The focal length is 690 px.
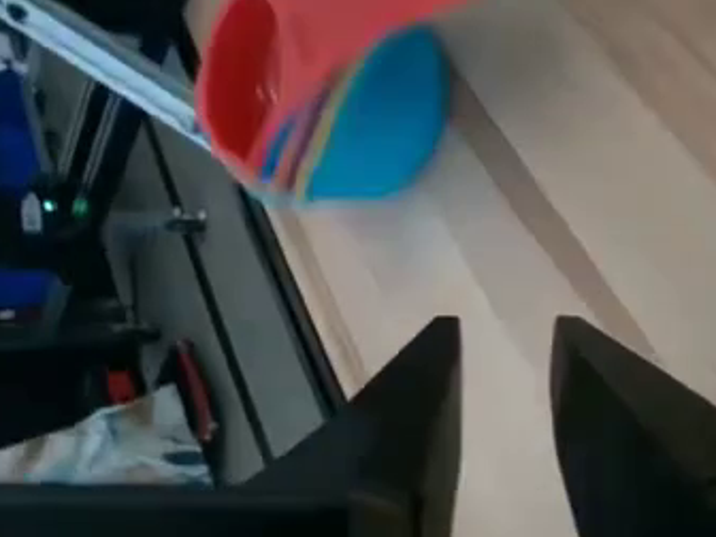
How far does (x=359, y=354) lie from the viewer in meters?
0.31

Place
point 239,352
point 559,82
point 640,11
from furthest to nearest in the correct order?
point 239,352
point 559,82
point 640,11

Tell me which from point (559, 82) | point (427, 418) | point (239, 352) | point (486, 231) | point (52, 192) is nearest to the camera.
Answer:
point (427, 418)

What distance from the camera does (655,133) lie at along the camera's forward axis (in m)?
0.19

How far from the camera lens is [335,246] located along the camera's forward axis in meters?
0.32

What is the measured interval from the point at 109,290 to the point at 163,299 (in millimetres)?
369

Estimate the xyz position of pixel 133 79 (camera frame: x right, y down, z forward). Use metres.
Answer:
(-0.127, -0.108, 0.406)

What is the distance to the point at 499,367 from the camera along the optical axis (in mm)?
238

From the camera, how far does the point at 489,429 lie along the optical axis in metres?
0.24

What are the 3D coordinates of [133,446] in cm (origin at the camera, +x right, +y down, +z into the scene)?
(-65.9, 52.7, 217.3)

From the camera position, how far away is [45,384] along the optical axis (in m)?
2.40

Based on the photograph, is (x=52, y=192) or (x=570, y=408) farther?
(x=52, y=192)

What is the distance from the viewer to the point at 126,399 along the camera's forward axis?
7.546ft

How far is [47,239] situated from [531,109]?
47.0cm

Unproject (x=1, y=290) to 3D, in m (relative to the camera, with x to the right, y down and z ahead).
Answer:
(-1.183, 0.070, 2.464)

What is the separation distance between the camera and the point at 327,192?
255 mm

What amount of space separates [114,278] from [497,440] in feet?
9.46

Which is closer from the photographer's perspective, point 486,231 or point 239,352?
point 486,231

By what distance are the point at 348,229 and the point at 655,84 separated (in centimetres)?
15.7

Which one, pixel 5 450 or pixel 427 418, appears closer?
pixel 427 418

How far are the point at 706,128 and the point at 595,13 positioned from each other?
2.12 inches

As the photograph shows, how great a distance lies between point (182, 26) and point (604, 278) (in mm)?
356

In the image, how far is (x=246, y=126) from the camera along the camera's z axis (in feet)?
0.84
